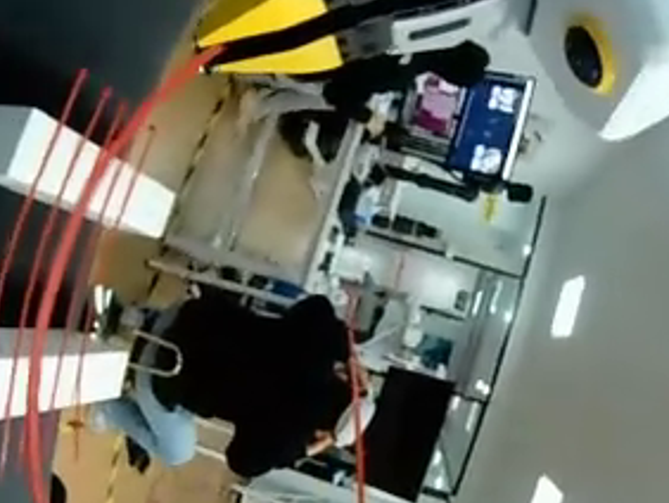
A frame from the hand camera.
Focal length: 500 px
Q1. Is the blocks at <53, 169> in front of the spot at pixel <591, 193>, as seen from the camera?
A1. Yes.

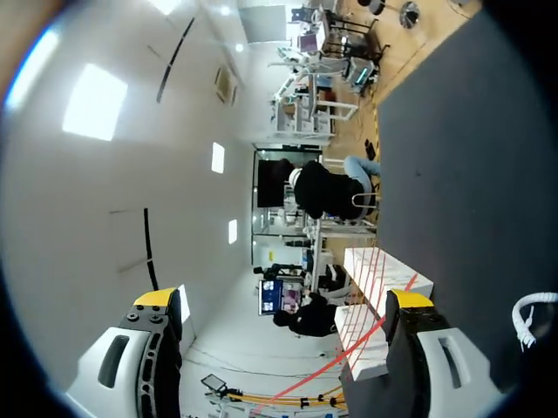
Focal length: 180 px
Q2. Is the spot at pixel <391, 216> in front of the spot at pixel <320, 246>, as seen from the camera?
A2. Yes.

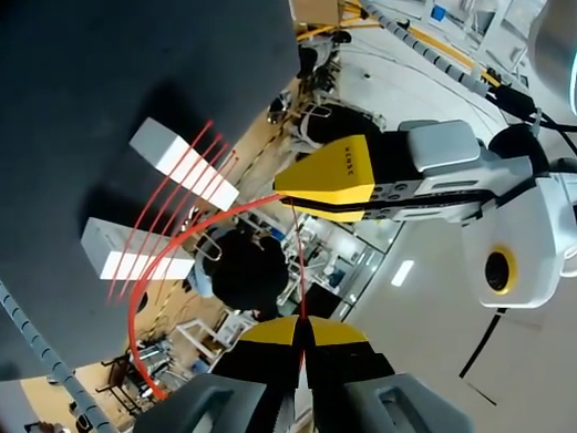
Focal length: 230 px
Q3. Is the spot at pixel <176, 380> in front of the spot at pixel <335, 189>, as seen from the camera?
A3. No.

